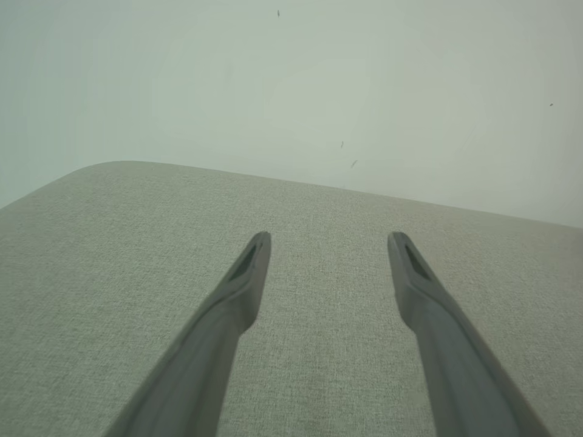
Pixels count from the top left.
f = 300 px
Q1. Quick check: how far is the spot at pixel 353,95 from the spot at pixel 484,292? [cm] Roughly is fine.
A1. I'd say 41 cm.

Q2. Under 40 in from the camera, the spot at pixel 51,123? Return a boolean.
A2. True

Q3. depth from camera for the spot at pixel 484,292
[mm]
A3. Roughly 277 mm from the viewpoint.

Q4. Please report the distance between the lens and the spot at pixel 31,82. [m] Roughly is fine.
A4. I'd estimate 0.55 m.

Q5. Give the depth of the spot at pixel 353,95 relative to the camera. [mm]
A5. Roughly 542 mm from the viewpoint.

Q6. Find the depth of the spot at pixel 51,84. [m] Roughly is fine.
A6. Roughly 0.55 m from the viewpoint.

